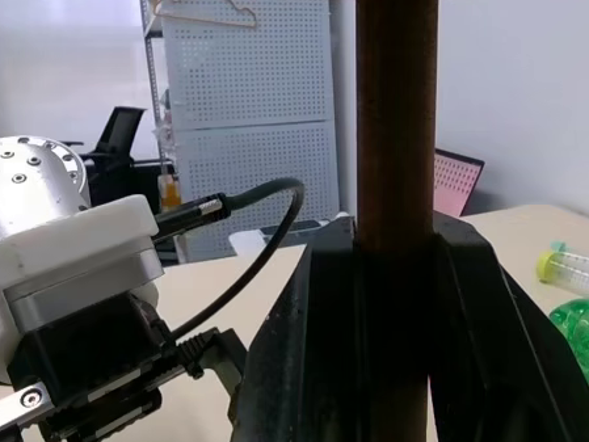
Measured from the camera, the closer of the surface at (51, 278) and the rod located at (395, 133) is the rod located at (395, 133).
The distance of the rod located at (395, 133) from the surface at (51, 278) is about 4.9 inches.
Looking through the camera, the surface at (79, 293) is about 6.5 inches away.
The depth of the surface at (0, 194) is 9.3 inches.
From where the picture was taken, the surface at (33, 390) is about 6.8 inches away.
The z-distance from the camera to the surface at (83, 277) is 6.5 inches.
